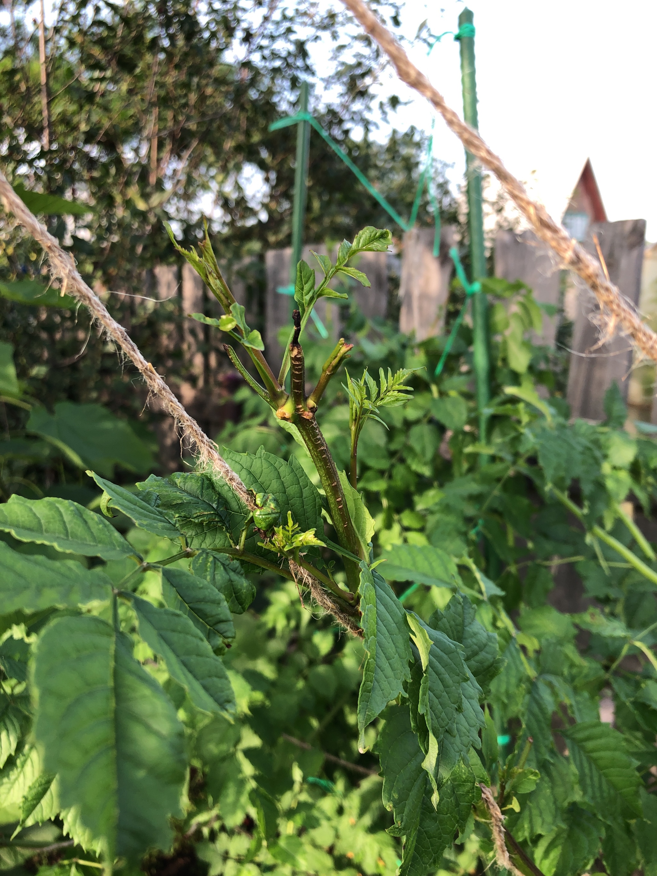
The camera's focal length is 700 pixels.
the green plastic-coated stake at (x=474, y=222) vs the green plant stem at (x=333, y=496) farther:
green plastic-coated stake
the green plastic tie at (x=462, y=313) camera range (inches):
32.9
the weathered fence plank at (x=587, y=333) aperture needed (inches):
3.5
farther from camera (the jute twine rope at (x=324, y=598) vs the serrated green leaf at (x=107, y=736)):
jute twine rope
the green plant stem at (x=333, y=496) est. width (inches):
0.3
